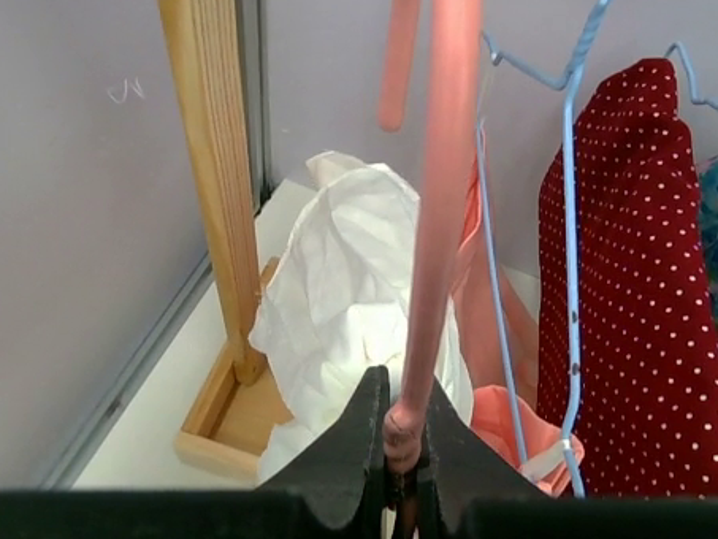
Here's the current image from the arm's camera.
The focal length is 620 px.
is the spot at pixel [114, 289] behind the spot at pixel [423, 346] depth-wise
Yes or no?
Yes
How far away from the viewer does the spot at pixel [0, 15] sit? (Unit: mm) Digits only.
398
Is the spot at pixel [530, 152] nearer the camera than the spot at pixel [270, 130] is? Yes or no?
Yes
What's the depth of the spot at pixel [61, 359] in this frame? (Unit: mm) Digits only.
586
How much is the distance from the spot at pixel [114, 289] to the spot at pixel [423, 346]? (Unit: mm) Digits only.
583
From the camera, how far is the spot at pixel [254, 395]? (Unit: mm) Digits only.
669
